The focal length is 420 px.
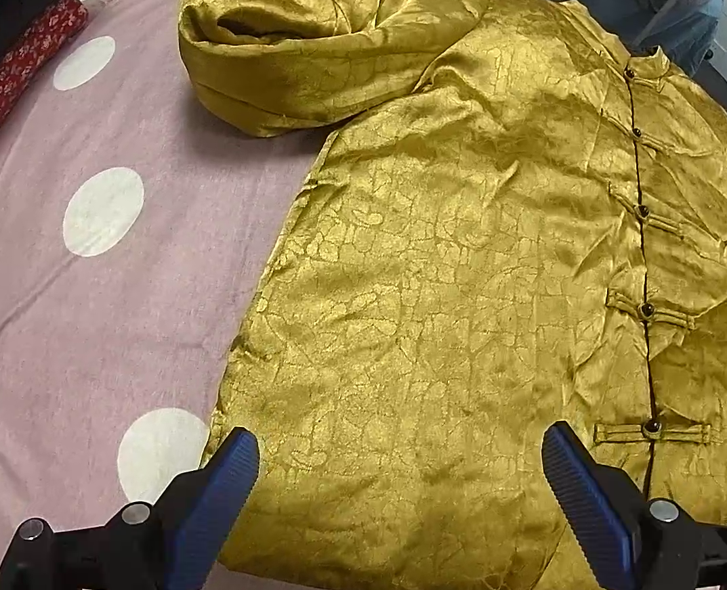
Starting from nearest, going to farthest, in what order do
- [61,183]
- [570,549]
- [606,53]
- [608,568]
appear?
[608,568]
[570,549]
[61,183]
[606,53]

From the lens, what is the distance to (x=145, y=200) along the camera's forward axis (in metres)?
0.212

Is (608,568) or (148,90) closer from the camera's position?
(608,568)

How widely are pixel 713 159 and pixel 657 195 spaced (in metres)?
0.105

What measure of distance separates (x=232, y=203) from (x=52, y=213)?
0.126 m

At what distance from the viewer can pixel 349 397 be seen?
6.98 inches

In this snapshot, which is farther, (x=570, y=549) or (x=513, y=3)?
(x=513, y=3)

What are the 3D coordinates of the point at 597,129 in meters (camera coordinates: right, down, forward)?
(0.164, -0.122, 0.245)

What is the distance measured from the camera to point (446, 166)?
0.215m

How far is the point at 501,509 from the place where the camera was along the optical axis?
0.170m

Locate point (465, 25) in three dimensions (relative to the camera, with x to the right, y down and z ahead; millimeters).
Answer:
(61, -177, 222)

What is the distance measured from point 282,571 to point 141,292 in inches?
6.04

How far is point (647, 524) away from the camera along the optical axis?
5.9 centimetres

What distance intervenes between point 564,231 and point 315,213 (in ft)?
0.463

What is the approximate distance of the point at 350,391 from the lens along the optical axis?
0.178 metres

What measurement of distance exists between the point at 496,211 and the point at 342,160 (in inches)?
3.45

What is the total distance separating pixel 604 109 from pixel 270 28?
9.58 inches

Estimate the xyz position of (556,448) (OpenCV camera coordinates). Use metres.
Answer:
(0.051, 0.041, 0.096)

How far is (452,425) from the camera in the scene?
0.183 metres

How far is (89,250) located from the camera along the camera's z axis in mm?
200

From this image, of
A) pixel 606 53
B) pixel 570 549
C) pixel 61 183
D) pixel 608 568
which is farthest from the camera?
pixel 606 53

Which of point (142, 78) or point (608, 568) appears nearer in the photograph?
point (608, 568)

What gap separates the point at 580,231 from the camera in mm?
220
